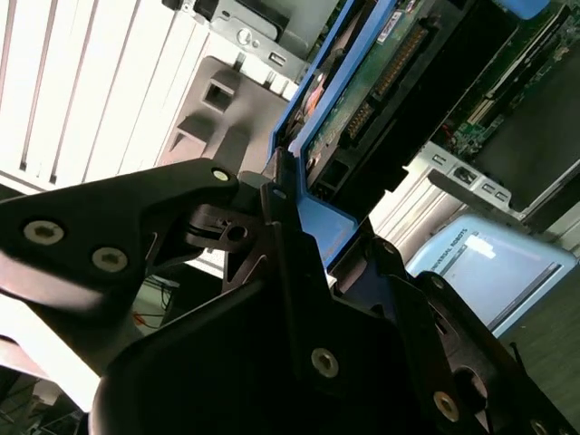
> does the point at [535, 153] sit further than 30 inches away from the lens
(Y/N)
N
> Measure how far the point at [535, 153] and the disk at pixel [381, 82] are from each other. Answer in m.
about 0.308 meters
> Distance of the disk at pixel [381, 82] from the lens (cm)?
about 12.0 centimeters
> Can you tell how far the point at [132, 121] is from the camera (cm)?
about 44.9 centimeters
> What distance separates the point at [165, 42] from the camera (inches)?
about 15.7 inches
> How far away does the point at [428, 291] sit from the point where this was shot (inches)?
about 4.6 inches
